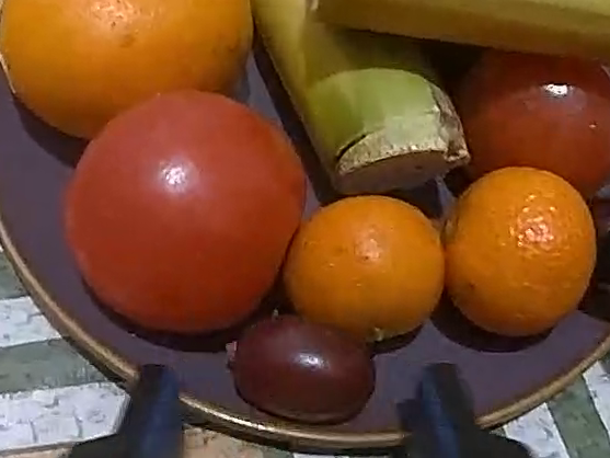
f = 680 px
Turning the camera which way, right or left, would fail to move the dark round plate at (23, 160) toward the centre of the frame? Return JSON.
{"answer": "right"}
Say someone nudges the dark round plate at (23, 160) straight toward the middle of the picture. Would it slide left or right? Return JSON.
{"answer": "right"}
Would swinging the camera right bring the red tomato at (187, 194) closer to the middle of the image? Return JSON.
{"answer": "no"}
